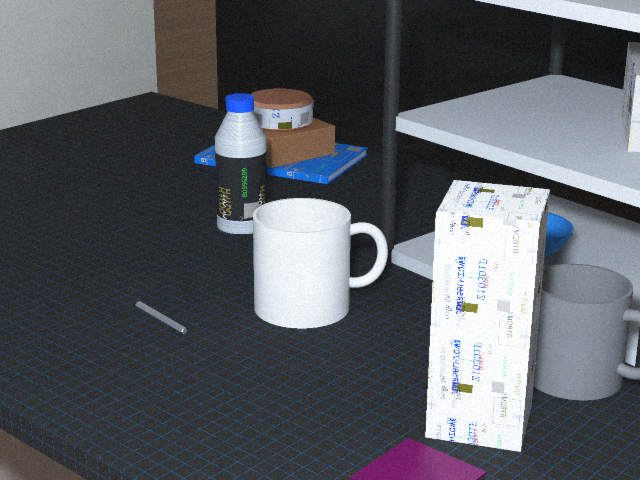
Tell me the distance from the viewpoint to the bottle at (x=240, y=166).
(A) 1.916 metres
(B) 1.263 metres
B
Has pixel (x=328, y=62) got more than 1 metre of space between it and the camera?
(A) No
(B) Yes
B
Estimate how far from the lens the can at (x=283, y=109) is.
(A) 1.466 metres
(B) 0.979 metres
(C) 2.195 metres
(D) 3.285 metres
A
